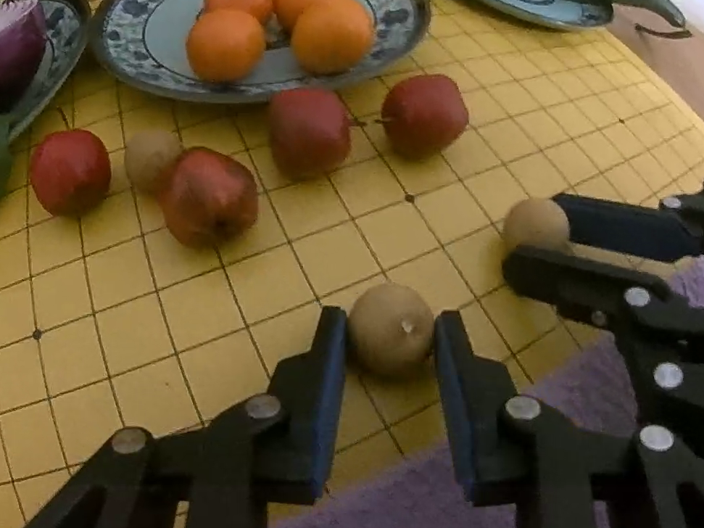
Prompt: Would you say the small tan round fruit near (390, 320) is narrower than 5 cm?
A) Yes
B) No
Response: A

Prompt: What vertical direction in the picture is the small tan round fruit near (390, 320) from the blue-patterned plate near (144, 19), up or down?
A) up
B) down
Response: B

Prompt: So in this shot, is the blue-patterned plate near (144, 19) right or left of the small tan round fruit near (390, 320)?
A) left
B) right
Response: A

Prompt: Looking from the yellow grid board near (35, 333) in the image, is the blue-patterned plate near (144, 19) up or down?
A) up
B) down
Response: A

